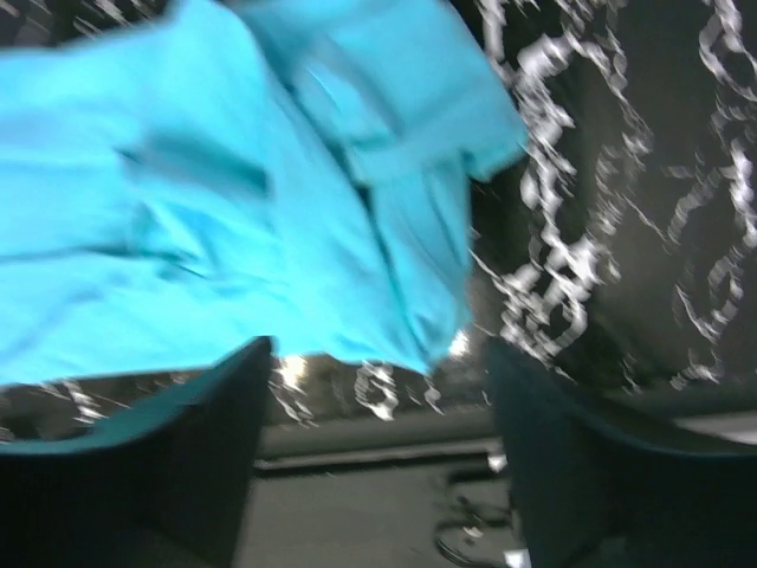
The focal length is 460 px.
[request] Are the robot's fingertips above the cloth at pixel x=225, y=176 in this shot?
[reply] no
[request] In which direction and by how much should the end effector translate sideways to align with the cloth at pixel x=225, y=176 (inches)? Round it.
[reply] left 3
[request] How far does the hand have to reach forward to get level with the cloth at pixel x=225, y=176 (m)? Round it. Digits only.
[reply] 0.12
